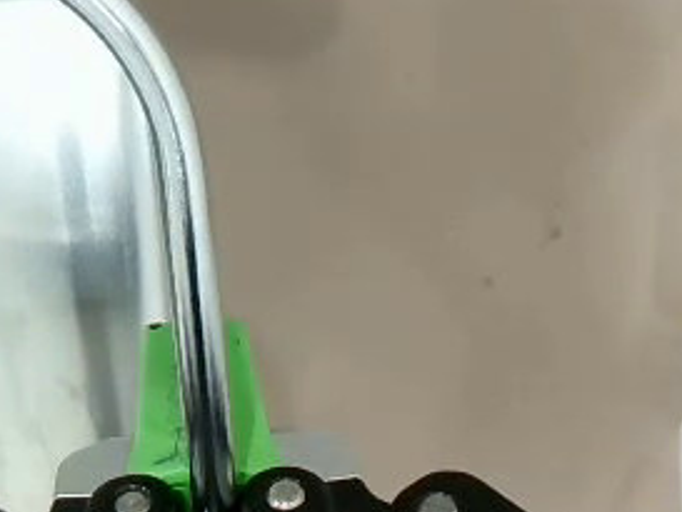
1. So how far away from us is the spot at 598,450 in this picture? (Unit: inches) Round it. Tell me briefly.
Measured from the camera, the spot at 598,450 is 13 inches away.
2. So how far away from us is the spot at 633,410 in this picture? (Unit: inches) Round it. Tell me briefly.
Measured from the camera, the spot at 633,410 is 12 inches away.
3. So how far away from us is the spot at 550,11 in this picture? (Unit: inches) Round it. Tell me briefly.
Measured from the camera, the spot at 550,11 is 10 inches away.
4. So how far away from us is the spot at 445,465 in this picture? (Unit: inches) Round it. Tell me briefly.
Measured from the camera, the spot at 445,465 is 13 inches away.
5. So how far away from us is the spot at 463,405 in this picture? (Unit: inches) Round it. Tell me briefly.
Measured from the camera, the spot at 463,405 is 12 inches away.
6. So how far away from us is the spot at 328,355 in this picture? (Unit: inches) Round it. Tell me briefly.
Measured from the camera, the spot at 328,355 is 12 inches away.
